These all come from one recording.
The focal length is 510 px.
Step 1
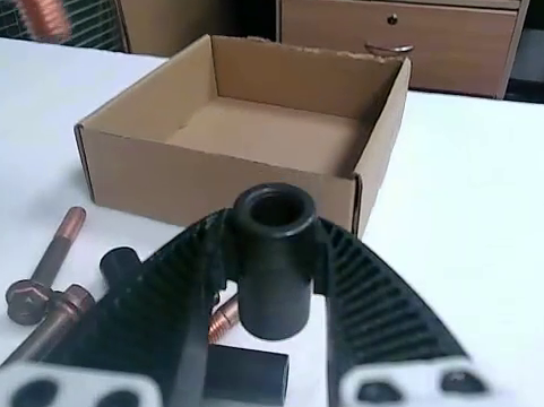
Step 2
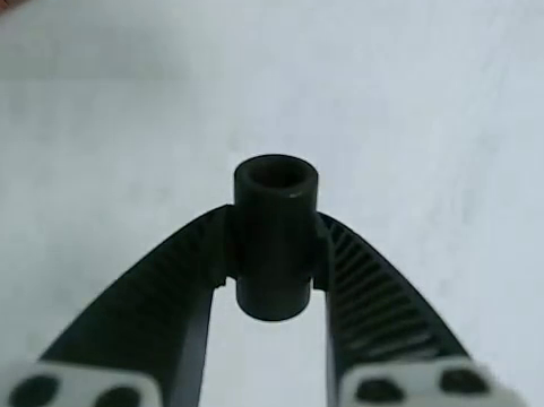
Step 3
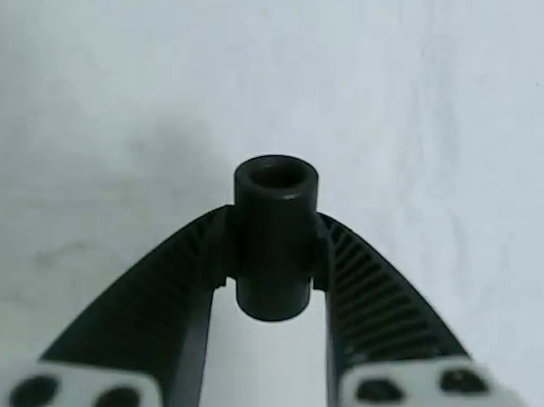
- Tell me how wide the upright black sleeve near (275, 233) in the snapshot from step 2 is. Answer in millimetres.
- 22 millimetres
